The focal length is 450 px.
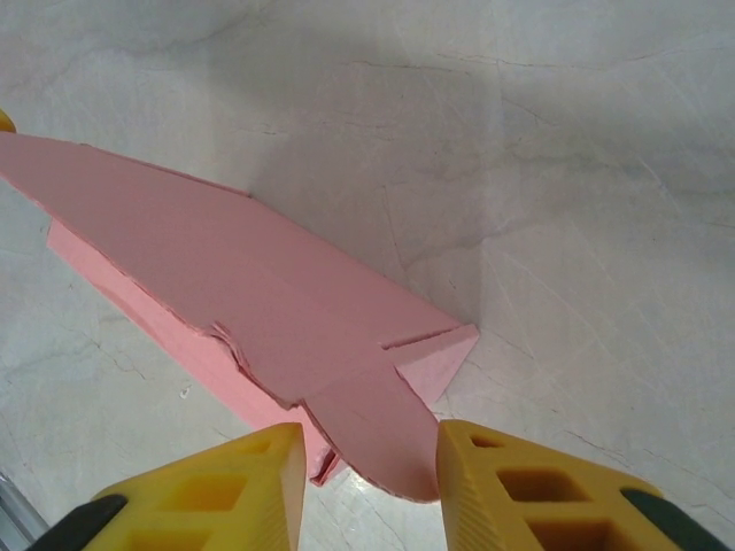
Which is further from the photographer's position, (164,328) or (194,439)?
(194,439)

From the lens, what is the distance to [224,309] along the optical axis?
10.6 cm

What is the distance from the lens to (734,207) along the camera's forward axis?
16.5 centimetres

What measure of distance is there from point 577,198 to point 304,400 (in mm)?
153

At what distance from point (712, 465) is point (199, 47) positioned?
0.341 metres

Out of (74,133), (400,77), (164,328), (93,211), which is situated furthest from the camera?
(74,133)

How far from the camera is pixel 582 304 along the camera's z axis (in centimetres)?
18.6

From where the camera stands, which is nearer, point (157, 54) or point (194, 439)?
point (194, 439)

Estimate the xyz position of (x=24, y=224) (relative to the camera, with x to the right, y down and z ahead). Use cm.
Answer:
(-27.7, -4.3, 36.7)

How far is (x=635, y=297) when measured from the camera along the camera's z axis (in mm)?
178

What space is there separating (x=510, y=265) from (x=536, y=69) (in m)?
0.087

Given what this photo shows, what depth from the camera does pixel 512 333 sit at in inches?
7.79

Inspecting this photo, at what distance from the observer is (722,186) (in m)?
0.166

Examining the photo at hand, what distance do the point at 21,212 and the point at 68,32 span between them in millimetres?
149

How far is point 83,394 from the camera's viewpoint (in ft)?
1.077

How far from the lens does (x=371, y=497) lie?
0.226 m

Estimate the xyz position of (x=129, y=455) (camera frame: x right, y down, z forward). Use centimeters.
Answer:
(-15.9, 12.1, 30.5)

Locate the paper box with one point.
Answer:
(231,288)
